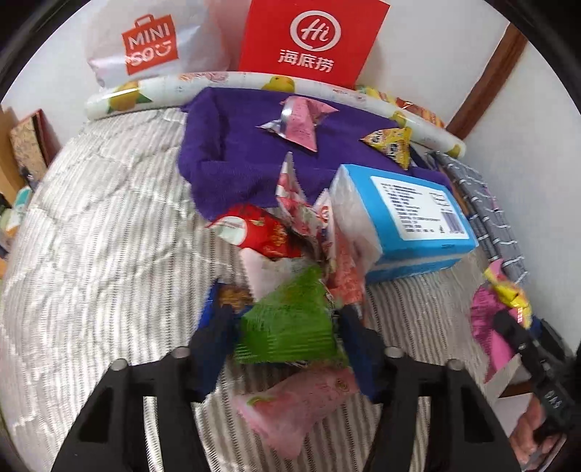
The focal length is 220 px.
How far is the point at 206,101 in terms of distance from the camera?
0.210m

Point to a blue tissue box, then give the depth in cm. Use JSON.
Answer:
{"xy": [410, 217], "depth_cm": 15.4}

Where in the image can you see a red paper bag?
(309,36)

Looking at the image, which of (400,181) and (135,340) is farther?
(400,181)

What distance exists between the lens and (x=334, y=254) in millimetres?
162

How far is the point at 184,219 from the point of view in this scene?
175 millimetres

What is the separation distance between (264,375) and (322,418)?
49 millimetres

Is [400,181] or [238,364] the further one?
[400,181]

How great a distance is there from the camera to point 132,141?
0.212 metres

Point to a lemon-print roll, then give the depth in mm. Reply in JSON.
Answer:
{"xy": [163, 90], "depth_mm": 227}

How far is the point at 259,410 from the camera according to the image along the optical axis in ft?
0.322

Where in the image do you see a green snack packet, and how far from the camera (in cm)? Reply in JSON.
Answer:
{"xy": [291, 327], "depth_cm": 9.8}

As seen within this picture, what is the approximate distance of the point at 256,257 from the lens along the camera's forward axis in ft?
0.466

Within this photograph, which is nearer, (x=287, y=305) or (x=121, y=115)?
(x=287, y=305)

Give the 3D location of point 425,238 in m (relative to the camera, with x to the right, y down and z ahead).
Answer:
(0.106, -0.010, 0.147)

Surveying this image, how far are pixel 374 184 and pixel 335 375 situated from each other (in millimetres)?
142

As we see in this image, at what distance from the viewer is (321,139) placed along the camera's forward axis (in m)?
0.282

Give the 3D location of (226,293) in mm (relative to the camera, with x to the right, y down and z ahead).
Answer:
(-39, 27, 139)

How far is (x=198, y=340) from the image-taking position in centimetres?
8.1

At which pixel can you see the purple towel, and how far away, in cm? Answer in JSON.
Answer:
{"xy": [225, 163], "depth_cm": 16.1}

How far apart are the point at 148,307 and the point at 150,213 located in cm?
8.6

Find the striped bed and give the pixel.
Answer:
(90, 254)

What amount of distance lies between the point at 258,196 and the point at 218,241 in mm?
50
